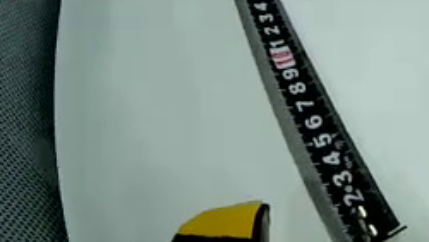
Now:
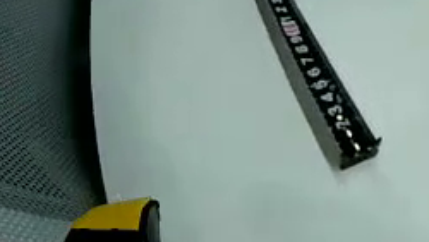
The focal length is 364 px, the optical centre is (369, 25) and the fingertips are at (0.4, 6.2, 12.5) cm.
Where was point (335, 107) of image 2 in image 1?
[332, 153]
